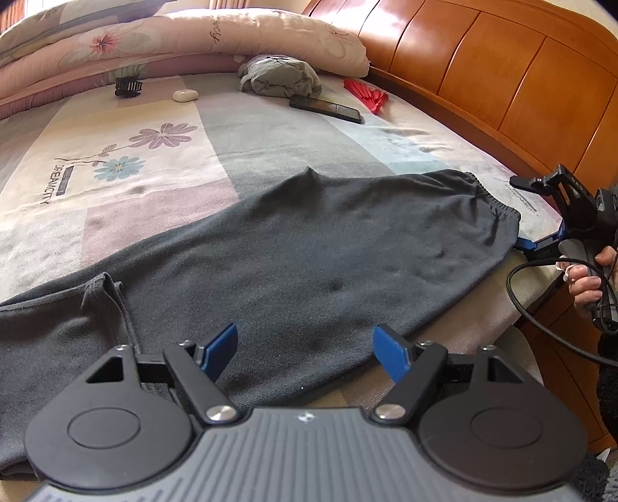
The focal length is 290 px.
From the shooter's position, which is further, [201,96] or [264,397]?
[201,96]

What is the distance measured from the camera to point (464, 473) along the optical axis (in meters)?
0.037

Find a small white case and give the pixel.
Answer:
[185,95]

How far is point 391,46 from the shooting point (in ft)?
2.840

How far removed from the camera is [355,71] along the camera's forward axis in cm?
86.6

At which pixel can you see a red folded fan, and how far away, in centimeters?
(365, 93), 72.5 centimeters

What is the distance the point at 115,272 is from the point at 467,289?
0.316 metres

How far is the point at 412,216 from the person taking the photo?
0.330m

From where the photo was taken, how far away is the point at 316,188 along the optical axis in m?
0.311

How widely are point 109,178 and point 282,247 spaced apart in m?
0.248

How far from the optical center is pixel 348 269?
9.73 inches

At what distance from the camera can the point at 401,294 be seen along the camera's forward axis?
238mm

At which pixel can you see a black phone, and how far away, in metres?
[326, 109], 0.564 metres

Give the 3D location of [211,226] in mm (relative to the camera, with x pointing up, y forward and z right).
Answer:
(29, 230, -79)

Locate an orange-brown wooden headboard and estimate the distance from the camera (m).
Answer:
[502,66], 0.548 m

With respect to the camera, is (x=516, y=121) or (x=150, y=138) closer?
(x=150, y=138)

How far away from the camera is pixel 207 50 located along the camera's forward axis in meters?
0.625

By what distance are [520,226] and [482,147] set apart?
426 mm

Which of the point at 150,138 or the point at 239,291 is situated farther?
the point at 150,138

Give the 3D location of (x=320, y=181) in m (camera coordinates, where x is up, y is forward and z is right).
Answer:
(0.092, 0.323, 0.017)

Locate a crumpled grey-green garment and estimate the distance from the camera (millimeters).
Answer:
[278, 75], 548 millimeters

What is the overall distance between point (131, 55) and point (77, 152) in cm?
47.3
